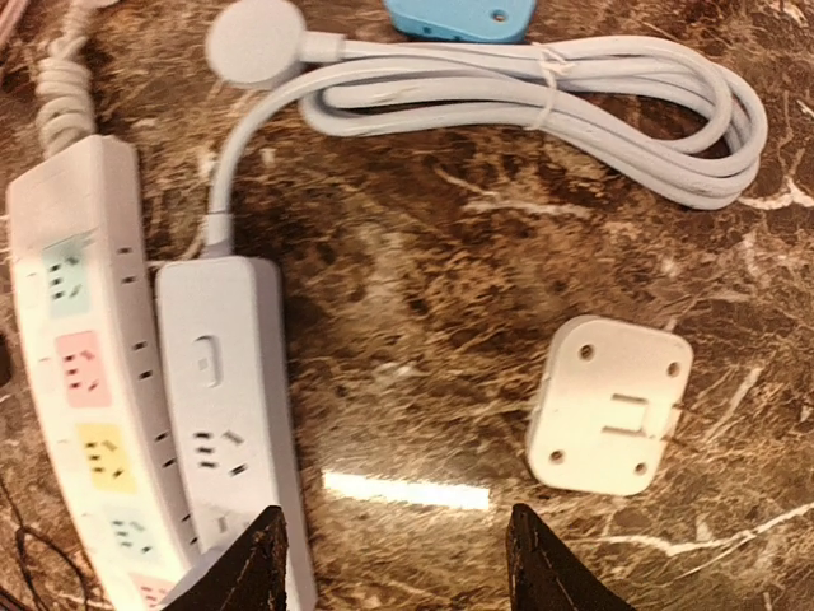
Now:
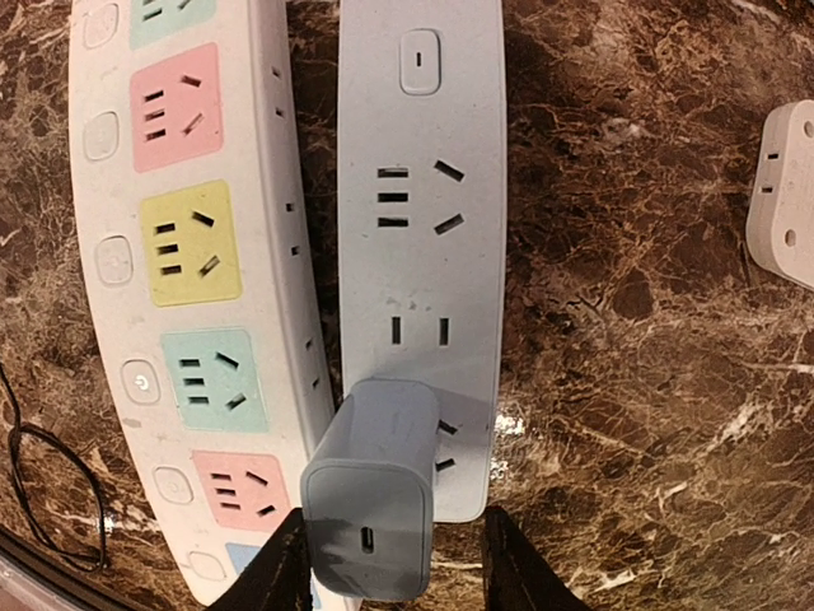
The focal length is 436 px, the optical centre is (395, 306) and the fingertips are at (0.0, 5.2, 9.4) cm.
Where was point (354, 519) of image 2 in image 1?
out of view
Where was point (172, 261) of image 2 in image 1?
[98, 465]
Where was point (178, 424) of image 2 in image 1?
[117, 555]
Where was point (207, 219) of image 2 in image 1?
[112, 446]
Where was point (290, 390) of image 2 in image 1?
[173, 547]
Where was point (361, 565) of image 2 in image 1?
out of view
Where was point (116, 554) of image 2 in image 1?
out of view
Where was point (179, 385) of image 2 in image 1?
[114, 534]
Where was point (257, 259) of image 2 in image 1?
[142, 474]
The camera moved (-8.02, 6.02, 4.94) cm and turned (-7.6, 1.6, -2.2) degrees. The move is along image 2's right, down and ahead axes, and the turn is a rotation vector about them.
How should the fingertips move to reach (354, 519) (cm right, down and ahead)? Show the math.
Match in image 1: out of view, so can't triangulate
Depth ≈ 8.3 cm
Right of the camera ≈ -0.9 cm
Down from the camera ≈ 4.4 cm
From the fingertips = (right, down, depth) - fingertips = (-0.9, 4.4, 8.3) - (0.0, 5.2, 9.4) = (-0.9, -0.8, -1.1) cm
Between the fingers? maybe
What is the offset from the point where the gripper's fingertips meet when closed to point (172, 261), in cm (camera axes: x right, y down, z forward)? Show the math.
Match in image 1: (98, 465)
Lens distortion: too large to triangulate
Depth ≈ 11.8 cm
Right of the camera ≈ -6.6 cm
Down from the camera ≈ -1.3 cm
From the fingertips = (right, down, depth) - fingertips = (-6.6, -1.3, 11.8) - (0.0, 5.2, 9.4) = (-6.6, -6.5, 2.4) cm
Between the fingers? no
